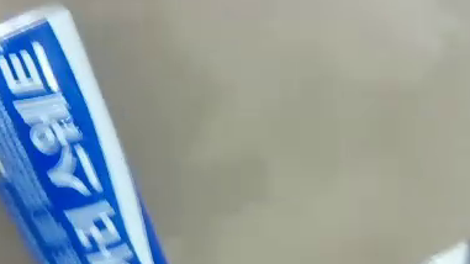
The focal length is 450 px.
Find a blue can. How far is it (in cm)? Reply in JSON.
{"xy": [21, 82], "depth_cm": 13.5}
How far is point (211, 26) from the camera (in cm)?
20.4
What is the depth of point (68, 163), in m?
0.15
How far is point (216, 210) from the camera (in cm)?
23.9
